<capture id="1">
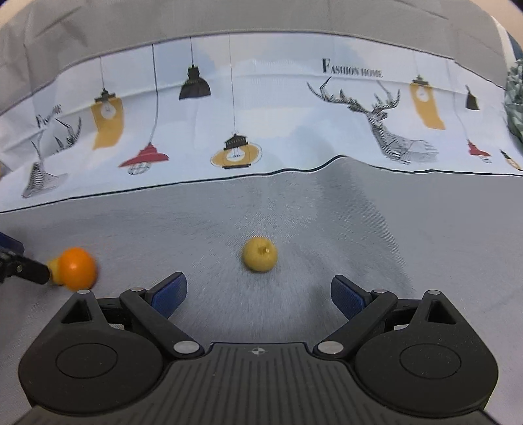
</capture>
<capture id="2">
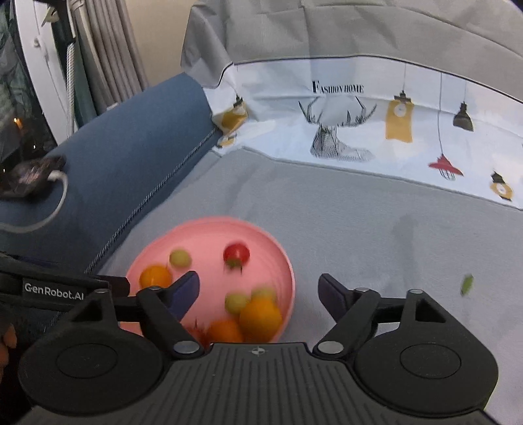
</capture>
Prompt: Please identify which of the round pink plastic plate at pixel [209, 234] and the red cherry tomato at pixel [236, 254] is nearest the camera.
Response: red cherry tomato

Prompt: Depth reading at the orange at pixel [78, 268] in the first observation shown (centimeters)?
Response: 15.5

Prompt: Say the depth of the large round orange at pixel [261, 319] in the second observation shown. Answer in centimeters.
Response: 19.6

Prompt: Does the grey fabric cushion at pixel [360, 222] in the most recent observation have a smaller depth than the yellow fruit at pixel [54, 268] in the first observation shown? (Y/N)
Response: N

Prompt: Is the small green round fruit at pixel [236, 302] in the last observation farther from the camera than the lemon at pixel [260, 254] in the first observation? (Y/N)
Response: Y

